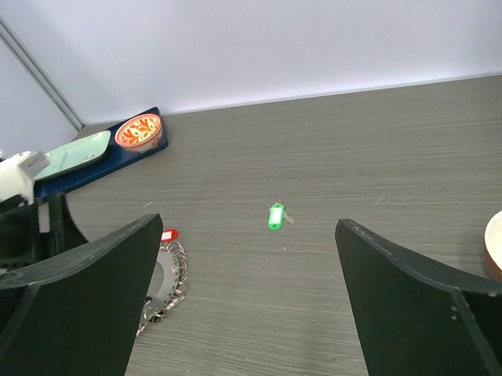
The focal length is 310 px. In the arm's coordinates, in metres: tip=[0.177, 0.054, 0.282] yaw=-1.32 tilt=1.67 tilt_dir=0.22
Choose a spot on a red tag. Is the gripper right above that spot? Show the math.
Red tag: pixel (169, 235)
Spot straight below the gripper: (322, 375)
Error right in the picture ~ -0.226 m
Error up in the picture ~ 0.229 m
Picture right, in the arm's axes = (cos(yaw), sin(yaw)) = (cos(-1.32), sin(-1.32)) = (0.248, -0.969)
Picture up, in the arm's axes = (-sin(yaw), cos(yaw)) = (0.969, 0.248)
Move = error right * picture right + error up * picture up = -0.226 * (0.248, -0.969) + 0.229 * (0.969, 0.248) = (0.166, 0.276) m
Goal = tip + move = (0.177, 0.054) + (0.166, 0.276) = (0.343, 0.330) m
Length of the move = sqrt(0.166**2 + 0.276**2) = 0.322 m
Lined up (within 0.02 m)? 0.322 >= 0.02, so no
